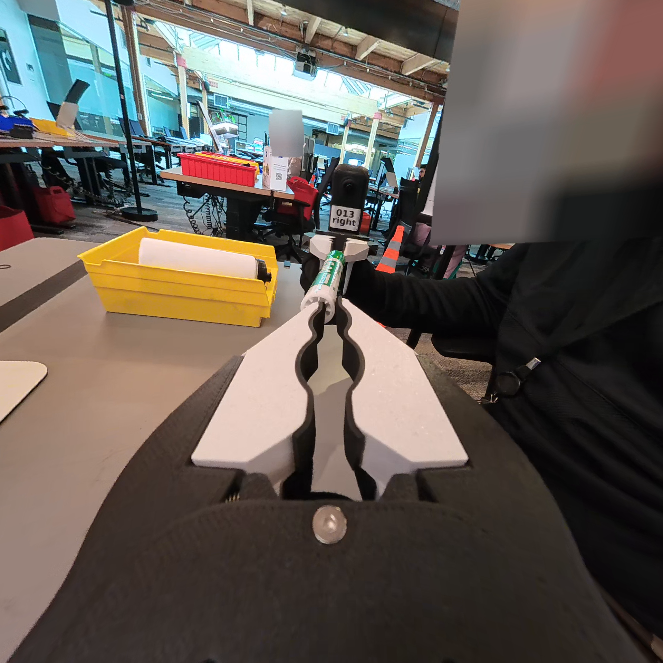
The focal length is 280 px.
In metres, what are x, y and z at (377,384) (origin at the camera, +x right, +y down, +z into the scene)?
(0.014, 0.016, 0.084)

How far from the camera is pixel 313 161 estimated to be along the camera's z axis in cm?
283.7

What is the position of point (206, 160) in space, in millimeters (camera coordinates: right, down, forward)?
(-706, -964, 1570)

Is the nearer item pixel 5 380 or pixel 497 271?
pixel 5 380

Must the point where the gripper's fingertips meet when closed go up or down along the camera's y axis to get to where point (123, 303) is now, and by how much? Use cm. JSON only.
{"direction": "up", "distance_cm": 3.4}

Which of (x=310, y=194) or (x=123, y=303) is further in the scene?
(x=310, y=194)

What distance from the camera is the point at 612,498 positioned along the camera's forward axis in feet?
0.79

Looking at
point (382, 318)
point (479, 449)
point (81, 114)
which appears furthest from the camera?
point (81, 114)

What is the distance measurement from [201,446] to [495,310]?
1.744 feet

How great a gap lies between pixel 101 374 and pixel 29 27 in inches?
309.56

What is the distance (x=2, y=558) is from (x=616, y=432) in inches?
19.94

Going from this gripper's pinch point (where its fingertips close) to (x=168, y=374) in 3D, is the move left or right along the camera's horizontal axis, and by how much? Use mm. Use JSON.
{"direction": "left", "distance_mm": 230}

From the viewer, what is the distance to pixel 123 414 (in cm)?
32.7

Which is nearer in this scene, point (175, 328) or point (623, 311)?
point (623, 311)

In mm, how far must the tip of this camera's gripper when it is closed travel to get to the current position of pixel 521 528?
118

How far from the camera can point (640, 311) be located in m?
0.26

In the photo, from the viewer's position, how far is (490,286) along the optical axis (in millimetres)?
480

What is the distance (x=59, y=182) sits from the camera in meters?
2.93

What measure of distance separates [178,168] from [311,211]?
1089 mm

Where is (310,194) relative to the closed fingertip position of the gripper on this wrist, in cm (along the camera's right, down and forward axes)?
(-17.8, -117.3, 225.7)

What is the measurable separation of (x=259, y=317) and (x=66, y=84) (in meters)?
7.56

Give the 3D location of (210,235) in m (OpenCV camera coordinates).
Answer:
(-1.351, -1.073, 3.104)

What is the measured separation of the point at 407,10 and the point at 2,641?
506.8cm

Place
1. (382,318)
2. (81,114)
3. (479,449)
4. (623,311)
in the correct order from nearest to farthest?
1. (479,449)
2. (623,311)
3. (382,318)
4. (81,114)

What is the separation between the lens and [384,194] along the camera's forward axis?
14.382ft

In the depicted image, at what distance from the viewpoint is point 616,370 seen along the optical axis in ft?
0.88

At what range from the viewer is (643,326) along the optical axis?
25.4cm
